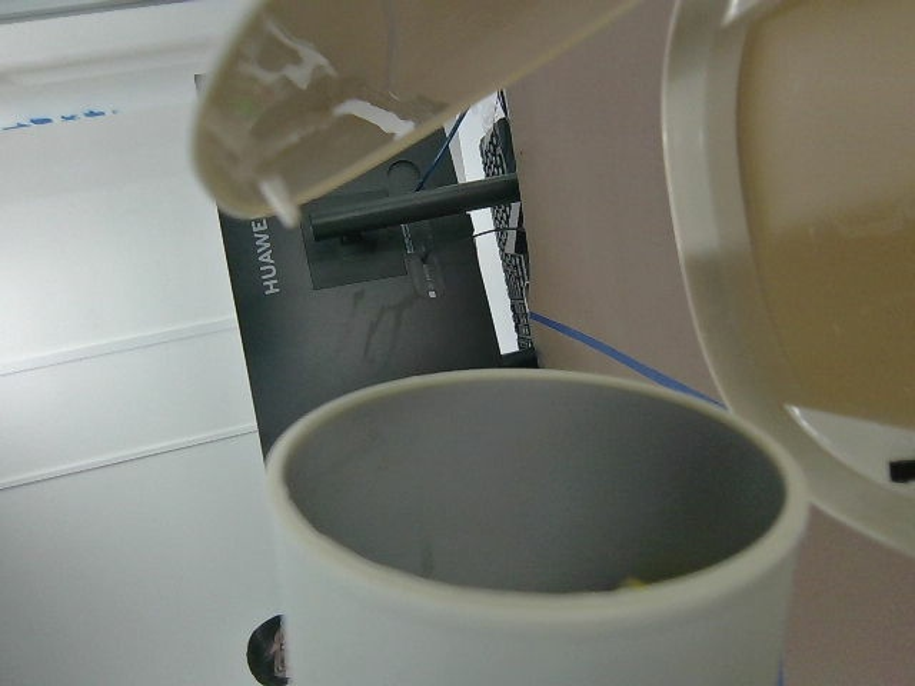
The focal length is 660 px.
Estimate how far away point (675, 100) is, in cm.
16.2
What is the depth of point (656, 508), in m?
0.139
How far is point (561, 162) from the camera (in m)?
0.606
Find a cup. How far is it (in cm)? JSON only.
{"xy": [493, 528], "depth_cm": 14.6}
